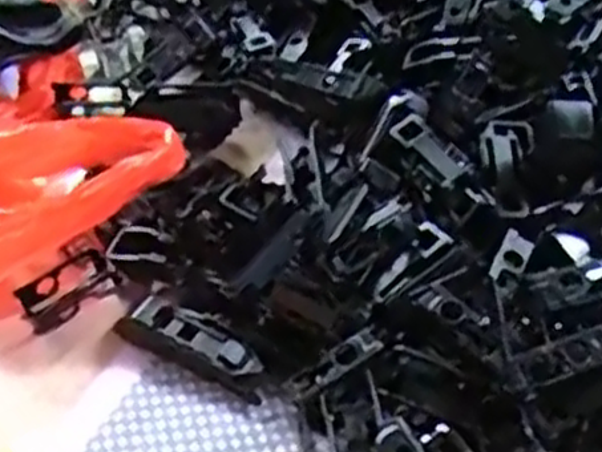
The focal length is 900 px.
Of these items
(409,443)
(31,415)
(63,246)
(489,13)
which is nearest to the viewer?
(409,443)

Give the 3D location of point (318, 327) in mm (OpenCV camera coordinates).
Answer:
(7, 38, 337)

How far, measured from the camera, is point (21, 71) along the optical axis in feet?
1.503

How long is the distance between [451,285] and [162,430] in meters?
0.118

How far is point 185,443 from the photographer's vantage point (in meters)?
0.320

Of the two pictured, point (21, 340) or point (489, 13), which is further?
point (489, 13)

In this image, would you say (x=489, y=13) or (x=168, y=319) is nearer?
(x=168, y=319)

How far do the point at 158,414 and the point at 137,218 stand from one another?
0.090 metres

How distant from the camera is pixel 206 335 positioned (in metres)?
0.341

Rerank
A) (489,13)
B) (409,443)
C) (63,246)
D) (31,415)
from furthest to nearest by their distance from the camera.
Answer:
(489,13), (63,246), (31,415), (409,443)

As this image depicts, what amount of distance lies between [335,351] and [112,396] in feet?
0.279

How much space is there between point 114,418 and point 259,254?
0.263 ft

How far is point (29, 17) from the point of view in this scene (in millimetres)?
462

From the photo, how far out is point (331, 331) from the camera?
333 millimetres

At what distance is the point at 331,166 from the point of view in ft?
1.333

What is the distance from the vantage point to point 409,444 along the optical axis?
11.48 inches

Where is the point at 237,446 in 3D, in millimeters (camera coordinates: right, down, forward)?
(-23, 79, 321)

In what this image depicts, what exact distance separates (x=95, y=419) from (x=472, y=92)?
0.207 metres

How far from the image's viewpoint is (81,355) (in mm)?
345

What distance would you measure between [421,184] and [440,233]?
1.00 inches

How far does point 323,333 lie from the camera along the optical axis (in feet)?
1.099

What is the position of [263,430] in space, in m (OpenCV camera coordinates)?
(-0.014, 0.074, 0.325)

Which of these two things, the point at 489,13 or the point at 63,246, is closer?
the point at 63,246
